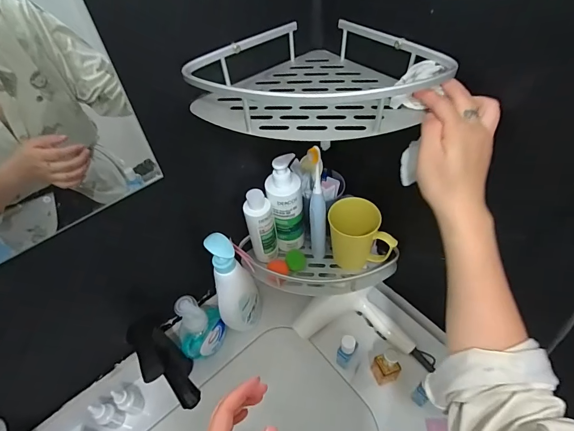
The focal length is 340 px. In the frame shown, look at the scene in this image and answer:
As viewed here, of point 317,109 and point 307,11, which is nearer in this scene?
point 317,109

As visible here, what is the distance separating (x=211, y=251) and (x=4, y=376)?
34.8 cm

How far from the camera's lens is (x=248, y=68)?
43.2 cm

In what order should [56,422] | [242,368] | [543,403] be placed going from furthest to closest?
[242,368], [56,422], [543,403]

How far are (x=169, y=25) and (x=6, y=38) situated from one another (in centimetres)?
50.6

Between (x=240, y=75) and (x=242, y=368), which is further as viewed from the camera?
(x=242, y=368)

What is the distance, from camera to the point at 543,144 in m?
0.350

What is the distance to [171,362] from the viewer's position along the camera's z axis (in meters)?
0.558

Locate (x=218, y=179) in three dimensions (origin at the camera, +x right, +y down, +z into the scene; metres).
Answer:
(-0.116, -0.061, 0.579)

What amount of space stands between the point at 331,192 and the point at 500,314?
12.78 inches

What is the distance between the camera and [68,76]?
0.713m

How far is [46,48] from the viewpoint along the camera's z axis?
68.1 centimetres

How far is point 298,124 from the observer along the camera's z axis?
1.199ft

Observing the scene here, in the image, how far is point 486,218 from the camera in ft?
1.064

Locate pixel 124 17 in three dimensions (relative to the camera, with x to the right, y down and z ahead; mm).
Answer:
(-154, -189, 325)

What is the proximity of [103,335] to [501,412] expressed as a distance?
607 millimetres

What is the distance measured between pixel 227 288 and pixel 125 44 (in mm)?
370

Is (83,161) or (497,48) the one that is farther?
(83,161)

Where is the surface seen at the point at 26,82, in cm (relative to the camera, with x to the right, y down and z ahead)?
(-51.8, -26.5, 68.0)

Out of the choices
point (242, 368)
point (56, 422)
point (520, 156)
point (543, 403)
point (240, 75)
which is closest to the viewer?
point (543, 403)

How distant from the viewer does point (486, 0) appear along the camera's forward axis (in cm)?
38.4

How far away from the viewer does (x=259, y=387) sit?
34.3 cm

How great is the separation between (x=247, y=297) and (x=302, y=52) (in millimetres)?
409
